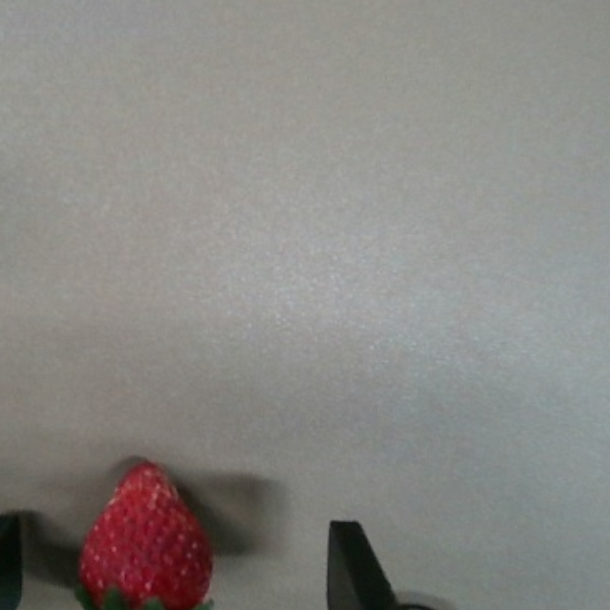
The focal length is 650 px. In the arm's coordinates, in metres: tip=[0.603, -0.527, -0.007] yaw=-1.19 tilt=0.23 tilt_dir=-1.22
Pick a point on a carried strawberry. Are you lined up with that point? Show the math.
Carried strawberry: pixel (148, 555)
Where the gripper would land: (174, 566)
Error right in the picture ≈ -0.009 m
Error up in the picture ≈ 0.017 m
Picture right, in the arm's axes = (cos(yaw), sin(yaw)) = (cos(-1.19), sin(-1.19)) = (0.372, -0.928)
Picture up, in the arm's axes = (-sin(yaw), cos(yaw)) = (0.928, 0.372)
Move = error right × picture right + error up × picture up = -0.009 × (0.372, -0.928) + 0.017 × (0.928, 0.372) = (0.012, 0.015) m
Goal = tip + move = (0.603, -0.527) + (0.012, 0.015) = (0.615, -0.512) m
Length of the move = √(0.012² + 0.015²) = 0.019 m
Lined up (within 0.02 m)? 0.019 < 0.02, so yes
